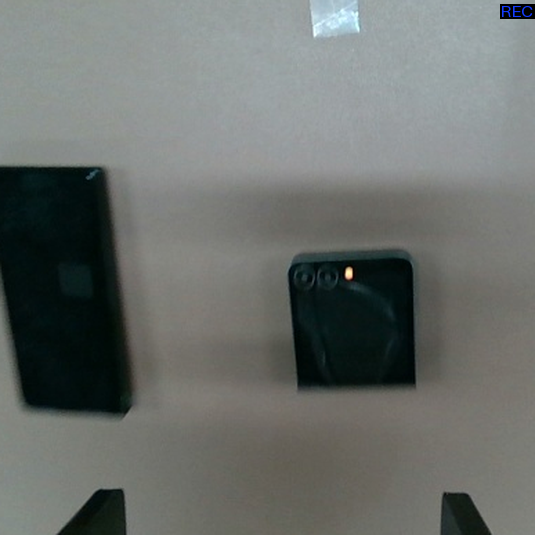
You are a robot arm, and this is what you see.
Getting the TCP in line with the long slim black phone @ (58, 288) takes 14.7 cm to the left and 5.6 cm up.
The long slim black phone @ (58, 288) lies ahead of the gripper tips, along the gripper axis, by 16.4 cm.
